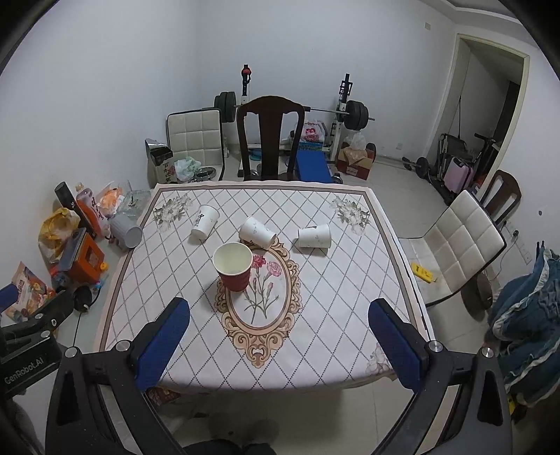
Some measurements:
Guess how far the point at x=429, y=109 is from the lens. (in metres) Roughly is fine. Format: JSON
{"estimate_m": 2.0}
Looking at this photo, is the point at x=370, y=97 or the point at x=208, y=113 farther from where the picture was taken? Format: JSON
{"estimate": "point at x=370, y=97"}
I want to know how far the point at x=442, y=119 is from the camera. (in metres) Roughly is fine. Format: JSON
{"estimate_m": 2.0}
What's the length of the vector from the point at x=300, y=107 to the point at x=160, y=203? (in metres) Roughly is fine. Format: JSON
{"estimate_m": 1.0}
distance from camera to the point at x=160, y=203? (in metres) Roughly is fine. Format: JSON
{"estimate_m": 0.7}
